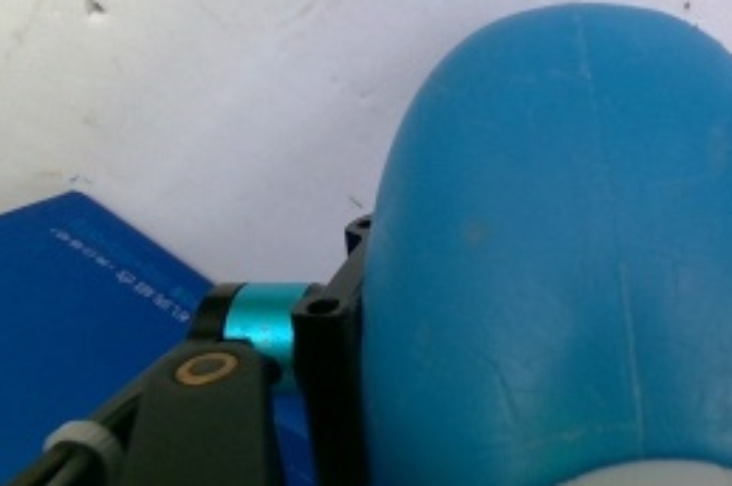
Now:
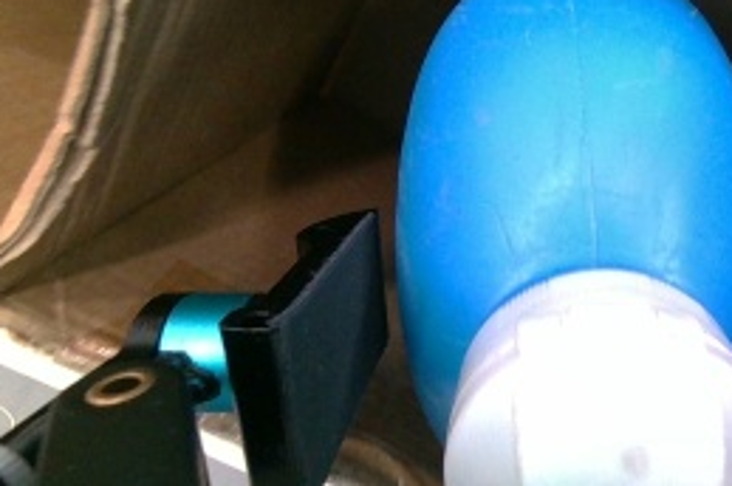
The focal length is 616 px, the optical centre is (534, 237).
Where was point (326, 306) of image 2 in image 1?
on the gripper
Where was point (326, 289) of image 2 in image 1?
on the gripper
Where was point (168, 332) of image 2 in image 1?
on the gripper
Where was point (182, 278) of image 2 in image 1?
on the gripper
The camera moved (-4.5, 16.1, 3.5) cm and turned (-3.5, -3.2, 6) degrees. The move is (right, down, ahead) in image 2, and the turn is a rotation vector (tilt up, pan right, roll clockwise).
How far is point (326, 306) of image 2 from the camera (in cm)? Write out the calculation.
In image 1: it moves with the camera, so can't triangulate
Estimated depth ~ 7.5 cm
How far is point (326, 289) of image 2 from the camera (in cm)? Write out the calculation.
In image 1: it moves with the camera, so can't triangulate
Estimated depth ~ 7.5 cm
